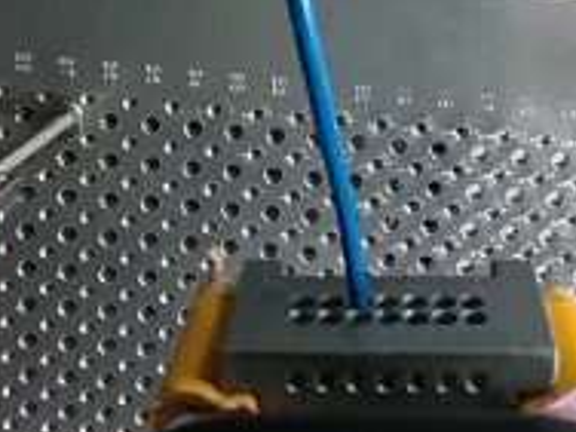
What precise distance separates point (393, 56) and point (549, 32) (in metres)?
0.07

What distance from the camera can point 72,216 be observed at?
47.0 centimetres

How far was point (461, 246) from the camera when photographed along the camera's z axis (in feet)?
1.51

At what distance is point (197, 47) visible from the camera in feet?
1.43

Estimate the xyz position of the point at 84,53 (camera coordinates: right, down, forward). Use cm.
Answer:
(-9.5, -7.6, 44.3)

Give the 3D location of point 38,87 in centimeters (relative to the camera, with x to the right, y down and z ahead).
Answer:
(-11.8, -6.1, 45.0)

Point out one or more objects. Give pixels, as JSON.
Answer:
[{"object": "thin blue cable", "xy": [310, 50]}]

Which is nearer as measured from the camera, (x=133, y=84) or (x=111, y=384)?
(x=133, y=84)

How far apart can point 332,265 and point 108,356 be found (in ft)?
0.42

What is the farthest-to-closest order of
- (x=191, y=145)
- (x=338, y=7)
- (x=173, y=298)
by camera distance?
(x=173, y=298)
(x=191, y=145)
(x=338, y=7)

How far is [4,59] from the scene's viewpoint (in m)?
0.45

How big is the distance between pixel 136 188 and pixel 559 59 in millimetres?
214

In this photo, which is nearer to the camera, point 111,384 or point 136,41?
point 136,41

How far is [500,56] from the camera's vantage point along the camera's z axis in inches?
16.77

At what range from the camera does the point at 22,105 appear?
45.4 cm

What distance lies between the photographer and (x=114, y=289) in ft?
1.58

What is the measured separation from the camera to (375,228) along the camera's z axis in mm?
460
